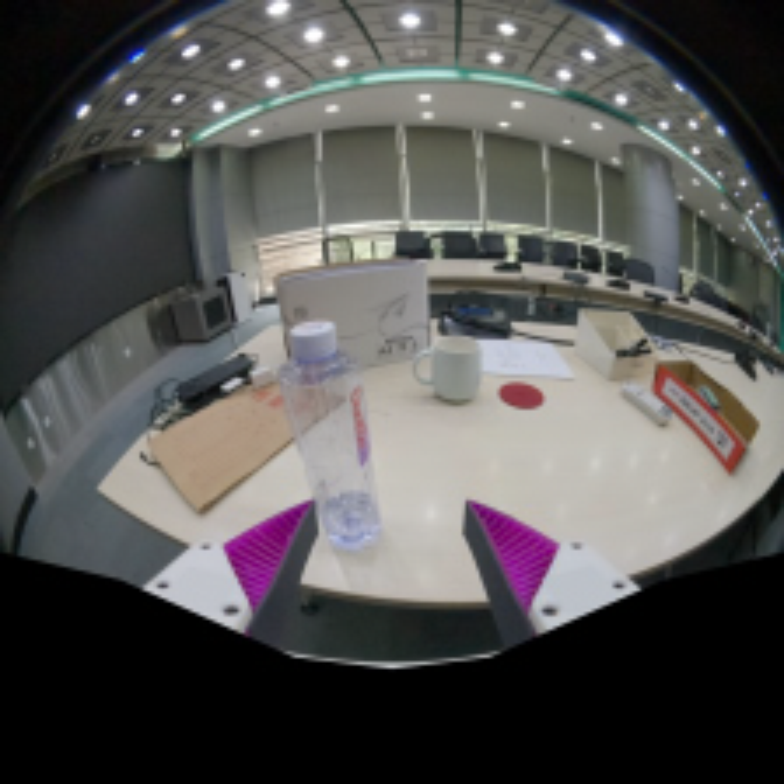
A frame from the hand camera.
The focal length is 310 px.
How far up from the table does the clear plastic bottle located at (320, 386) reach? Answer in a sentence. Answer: Its top is 23.4 cm up.
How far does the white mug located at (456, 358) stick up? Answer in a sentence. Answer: Its top is 9.8 cm up.
